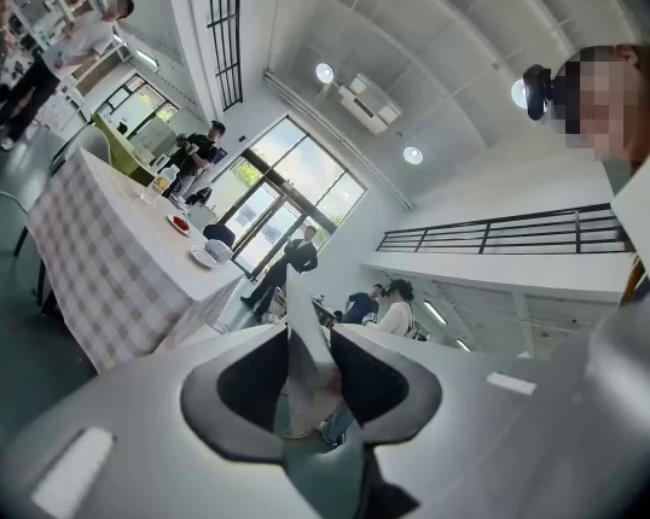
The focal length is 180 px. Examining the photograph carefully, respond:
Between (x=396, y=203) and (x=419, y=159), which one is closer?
(x=419, y=159)

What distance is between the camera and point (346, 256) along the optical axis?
5.136 m

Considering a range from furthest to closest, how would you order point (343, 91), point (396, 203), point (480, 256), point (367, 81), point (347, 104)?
point (396, 203)
point (347, 104)
point (343, 91)
point (367, 81)
point (480, 256)

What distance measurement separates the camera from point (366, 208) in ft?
17.177

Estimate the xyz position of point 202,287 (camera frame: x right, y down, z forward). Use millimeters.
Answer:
(-334, 86, 441)

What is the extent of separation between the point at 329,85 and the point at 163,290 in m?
5.603

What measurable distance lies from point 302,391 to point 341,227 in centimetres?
507.5

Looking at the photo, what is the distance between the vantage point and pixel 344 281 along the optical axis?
5.159m

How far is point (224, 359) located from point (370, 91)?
511.6 centimetres

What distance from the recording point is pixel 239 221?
14.508 feet

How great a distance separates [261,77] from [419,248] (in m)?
6.311

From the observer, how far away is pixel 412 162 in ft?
13.504

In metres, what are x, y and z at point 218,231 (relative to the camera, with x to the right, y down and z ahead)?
(-1.304, -0.326, 1.993)

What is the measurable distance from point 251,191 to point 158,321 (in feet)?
15.783

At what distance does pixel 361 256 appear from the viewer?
5272 mm

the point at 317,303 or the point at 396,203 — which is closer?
the point at 317,303

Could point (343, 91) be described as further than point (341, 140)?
No

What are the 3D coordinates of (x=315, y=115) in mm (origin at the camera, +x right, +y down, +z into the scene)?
(-204, -4022, 4162)

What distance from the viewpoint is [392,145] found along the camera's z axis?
4.734m

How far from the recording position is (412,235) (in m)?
4.512

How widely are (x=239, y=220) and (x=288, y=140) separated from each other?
2714 millimetres

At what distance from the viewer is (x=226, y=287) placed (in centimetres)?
66.5

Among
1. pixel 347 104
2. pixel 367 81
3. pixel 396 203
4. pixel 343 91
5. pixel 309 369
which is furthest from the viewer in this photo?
pixel 396 203
